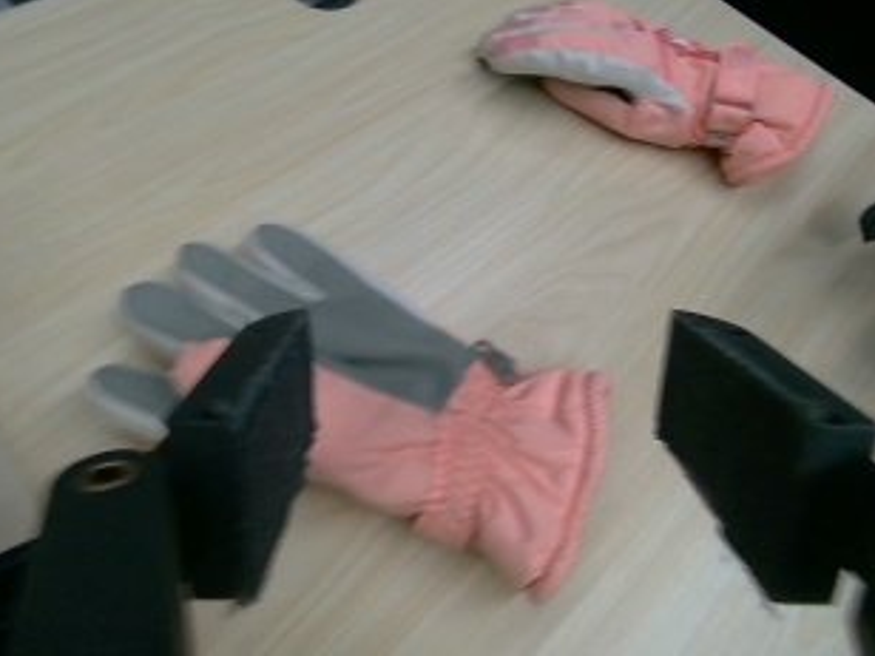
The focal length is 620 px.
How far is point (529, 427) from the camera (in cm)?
23.9
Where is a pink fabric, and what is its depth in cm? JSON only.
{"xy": [487, 467], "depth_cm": 23.4}
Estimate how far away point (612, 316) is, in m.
0.32
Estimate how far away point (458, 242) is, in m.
0.33
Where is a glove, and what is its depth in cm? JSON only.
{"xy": [674, 95], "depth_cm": 35.8}
